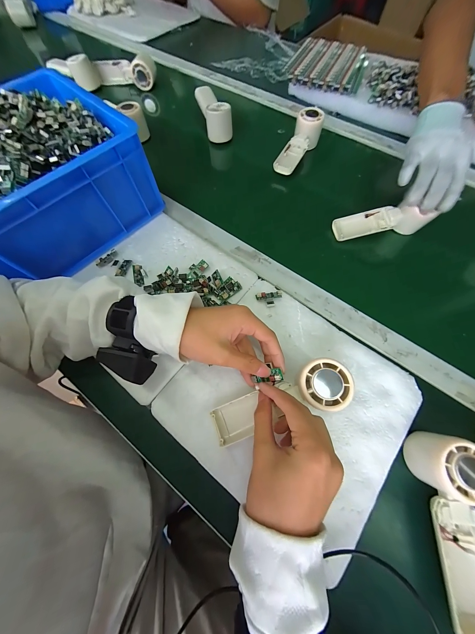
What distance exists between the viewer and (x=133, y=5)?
0.722 metres

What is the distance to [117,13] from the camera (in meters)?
0.707

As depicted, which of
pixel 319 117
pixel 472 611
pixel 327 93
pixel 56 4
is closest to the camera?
pixel 472 611

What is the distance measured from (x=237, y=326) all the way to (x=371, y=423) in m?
0.211

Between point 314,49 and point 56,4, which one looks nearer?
point 314,49

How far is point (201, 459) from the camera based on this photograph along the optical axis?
0.833 feet

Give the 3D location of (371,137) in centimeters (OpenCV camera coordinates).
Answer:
(30.4, -40.5, 48.1)

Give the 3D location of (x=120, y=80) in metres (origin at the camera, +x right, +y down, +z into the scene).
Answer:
(-0.317, -0.642, 0.577)

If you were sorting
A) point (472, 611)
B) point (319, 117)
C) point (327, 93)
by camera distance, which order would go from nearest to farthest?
point (472, 611) < point (319, 117) < point (327, 93)

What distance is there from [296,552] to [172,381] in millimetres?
205

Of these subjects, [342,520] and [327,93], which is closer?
[342,520]

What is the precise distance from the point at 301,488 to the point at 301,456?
2.1 centimetres

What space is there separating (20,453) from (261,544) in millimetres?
241

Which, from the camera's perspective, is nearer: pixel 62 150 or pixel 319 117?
pixel 62 150

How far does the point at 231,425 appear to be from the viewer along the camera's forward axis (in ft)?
0.834

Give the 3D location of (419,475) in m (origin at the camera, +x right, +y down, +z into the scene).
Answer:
(0.209, 0.182, 0.244)

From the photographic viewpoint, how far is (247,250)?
1.235 feet

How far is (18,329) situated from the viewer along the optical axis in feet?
0.748

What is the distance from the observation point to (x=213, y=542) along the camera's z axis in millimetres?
367

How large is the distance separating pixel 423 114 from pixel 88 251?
58.5 cm

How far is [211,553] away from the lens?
0.352 meters

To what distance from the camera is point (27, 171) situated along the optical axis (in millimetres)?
250

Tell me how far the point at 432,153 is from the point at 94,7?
3.751ft
